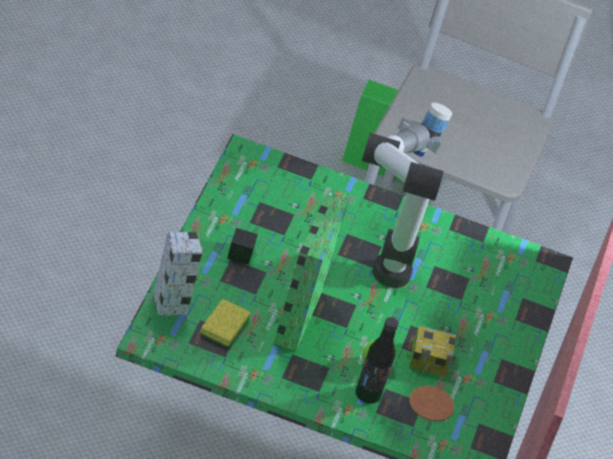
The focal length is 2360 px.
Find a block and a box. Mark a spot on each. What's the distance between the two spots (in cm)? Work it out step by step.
Block: pixel (242, 246), depth ≈ 541.1 cm
Box: pixel (177, 273), depth ≈ 518.3 cm
Difference in the image plane ≈ 14.9 cm
Depth difference = 541.1 - 518.3 = 22.8 cm
Total distance = √(difference in the image plane² + depth difference²) = √(14.9² + 22.8²) = 27.2 cm
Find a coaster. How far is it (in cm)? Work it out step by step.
Position in the image: (431, 404)
Edges: (410, 403), (453, 403)
Apparent size = 453 - 410 = 43 px
Physical size ≈ 10.0 cm
Distance from the camera = focal length × physical size / apparent size = 2360 × 10.0 / 43 = 548.8 cm
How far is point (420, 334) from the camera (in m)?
5.319
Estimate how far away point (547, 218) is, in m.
7.116
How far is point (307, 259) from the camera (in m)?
5.089
